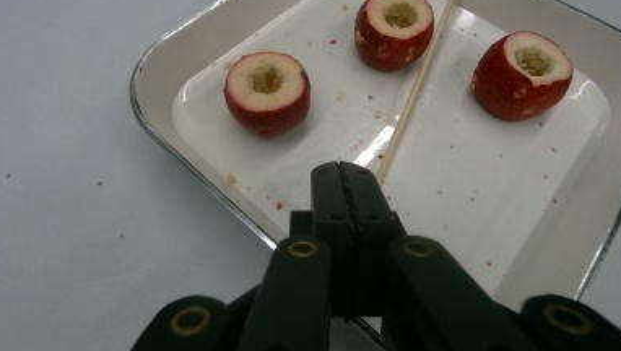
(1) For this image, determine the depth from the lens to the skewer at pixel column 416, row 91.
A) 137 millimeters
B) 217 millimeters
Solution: A)
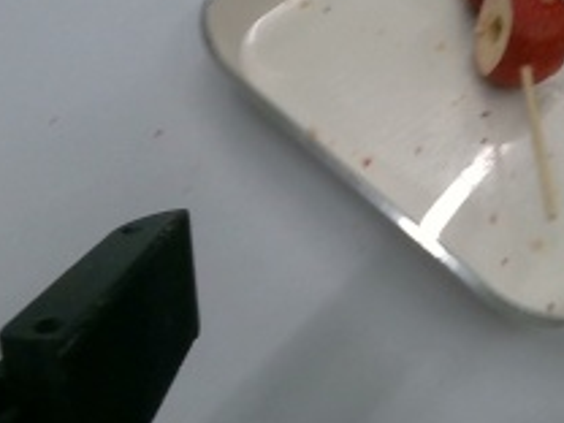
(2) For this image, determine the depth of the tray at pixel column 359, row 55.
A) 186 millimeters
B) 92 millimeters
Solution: A)
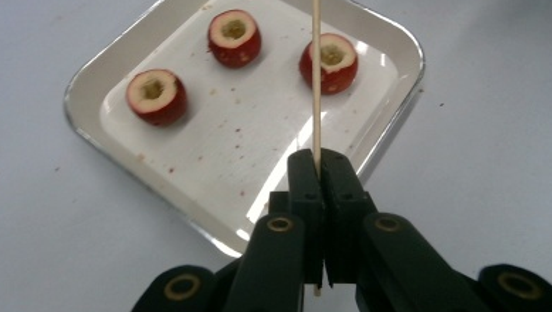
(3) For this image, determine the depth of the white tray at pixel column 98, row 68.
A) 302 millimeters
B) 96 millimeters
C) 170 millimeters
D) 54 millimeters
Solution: C)
